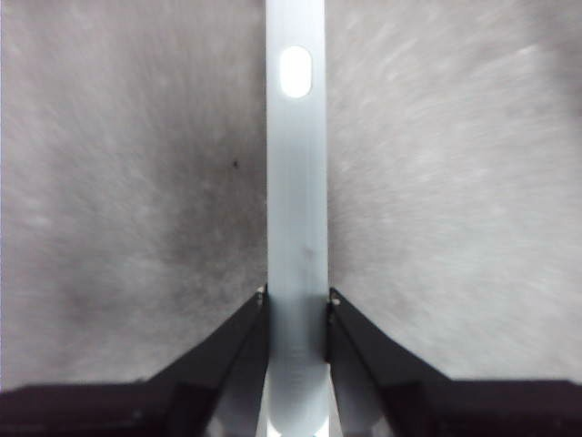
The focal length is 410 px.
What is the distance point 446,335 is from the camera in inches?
9.02

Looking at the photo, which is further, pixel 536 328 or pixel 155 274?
pixel 536 328

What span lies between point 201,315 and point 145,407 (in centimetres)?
16.3

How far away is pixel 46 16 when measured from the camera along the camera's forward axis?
9.89 inches

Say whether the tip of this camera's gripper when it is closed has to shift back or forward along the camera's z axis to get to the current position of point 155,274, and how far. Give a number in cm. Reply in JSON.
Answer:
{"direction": "forward", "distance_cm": 9.1}

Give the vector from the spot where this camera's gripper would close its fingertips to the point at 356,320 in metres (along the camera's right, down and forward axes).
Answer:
(0.014, -0.004, -0.017)

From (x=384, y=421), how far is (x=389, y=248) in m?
0.17

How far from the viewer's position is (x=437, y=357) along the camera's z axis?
225 millimetres

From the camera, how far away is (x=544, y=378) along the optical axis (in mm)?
231

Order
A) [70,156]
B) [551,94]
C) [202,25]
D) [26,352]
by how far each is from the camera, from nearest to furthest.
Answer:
[26,352]
[70,156]
[202,25]
[551,94]

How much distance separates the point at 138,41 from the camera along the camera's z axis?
0.839ft

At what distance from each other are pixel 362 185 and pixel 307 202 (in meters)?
0.14

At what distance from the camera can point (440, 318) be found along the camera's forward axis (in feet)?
0.76

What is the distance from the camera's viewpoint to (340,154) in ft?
0.83

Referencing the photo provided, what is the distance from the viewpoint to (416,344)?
0.23m

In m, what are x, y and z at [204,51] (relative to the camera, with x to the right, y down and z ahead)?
(-0.059, -0.105, 0.261)

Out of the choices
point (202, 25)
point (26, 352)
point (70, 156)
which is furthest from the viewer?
point (202, 25)

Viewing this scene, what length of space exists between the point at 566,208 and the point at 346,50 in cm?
17.7

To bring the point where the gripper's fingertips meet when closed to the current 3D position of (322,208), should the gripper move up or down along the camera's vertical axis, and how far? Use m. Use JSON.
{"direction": "up", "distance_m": 0.033}

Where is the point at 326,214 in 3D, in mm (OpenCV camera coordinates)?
(8, -1, 119)

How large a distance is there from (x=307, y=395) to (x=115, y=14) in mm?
257

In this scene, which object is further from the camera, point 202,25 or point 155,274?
point 202,25

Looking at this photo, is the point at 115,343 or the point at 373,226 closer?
the point at 115,343

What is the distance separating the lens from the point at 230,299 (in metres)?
0.22

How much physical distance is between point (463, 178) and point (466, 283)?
6.7 centimetres

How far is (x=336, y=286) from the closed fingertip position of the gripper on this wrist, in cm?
10.6

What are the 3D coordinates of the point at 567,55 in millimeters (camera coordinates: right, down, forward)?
(202, -122, 310)
